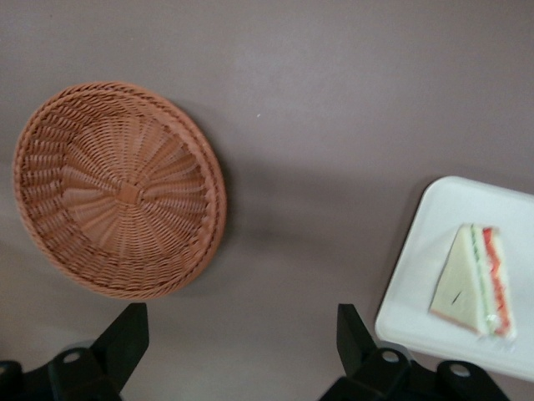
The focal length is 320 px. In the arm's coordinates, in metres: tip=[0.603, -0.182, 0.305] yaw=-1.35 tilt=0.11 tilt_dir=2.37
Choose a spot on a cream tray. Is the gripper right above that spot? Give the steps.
Cream tray: at (416, 310)
Spot straight below the gripper: (279, 193)
Offset right in the picture ~ 0.207 m
Offset up in the picture ~ -0.178 m
Picture right, in the arm's axes = (cos(yaw), sin(yaw)) = (cos(-1.35), sin(-1.35)) = (0.219, -0.976)
Picture up, in the arm's axes = (-sin(yaw), cos(yaw)) = (0.976, 0.219)
Move = offset right * picture right + offset up * picture up = 0.207 * (0.219, -0.976) + (-0.178) * (0.976, 0.219) = (-0.128, -0.241) m
Goal = tip + move = (0.603, -0.182) + (-0.128, -0.241) = (0.475, -0.423) m
Distance to move = sqrt((-0.128)**2 + (-0.241)**2) = 0.273 m
Lined up (within 0.02 m)? 0.273 >= 0.02, so no
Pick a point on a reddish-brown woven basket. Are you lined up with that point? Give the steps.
Reddish-brown woven basket: at (117, 188)
Spot straight below the gripper: (279, 193)
Offset right in the picture ~ -0.230 m
Offset up in the picture ~ 0.010 m
Picture right, in the arm's axes = (cos(yaw), sin(yaw)) = (cos(-1.35), sin(-1.35)) = (0.219, -0.976)
Picture up, in the arm's axes = (-sin(yaw), cos(yaw)) = (0.976, 0.219)
Move = offset right * picture right + offset up * picture up = -0.230 * (0.219, -0.976) + 0.010 * (0.976, 0.219) = (-0.041, 0.227) m
Goal = tip + move = (0.603, -0.182) + (-0.041, 0.227) = (0.562, 0.045) m
Distance to move = sqrt((-0.041)**2 + 0.227**2) = 0.231 m
Lined up (within 0.02 m)? 0.231 >= 0.02, so no
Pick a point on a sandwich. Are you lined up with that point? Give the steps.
Sandwich: at (476, 280)
Spot straight below the gripper: (279, 193)
Offset right in the picture ~ 0.250 m
Offset up in the picture ~ -0.097 m
Picture right, in the arm's axes = (cos(yaw), sin(yaw)) = (cos(-1.35), sin(-1.35)) = (0.219, -0.976)
Picture up, in the arm's axes = (-sin(yaw), cos(yaw)) = (0.976, 0.219)
Move = offset right * picture right + offset up * picture up = 0.250 * (0.219, -0.976) + (-0.097) * (0.976, 0.219) = (-0.040, -0.265) m
Goal = tip + move = (0.603, -0.182) + (-0.040, -0.265) = (0.563, -0.447) m
Distance to move = sqrt((-0.040)**2 + (-0.265)**2) = 0.268 m
Lined up (within 0.02 m)? 0.268 >= 0.02, so no
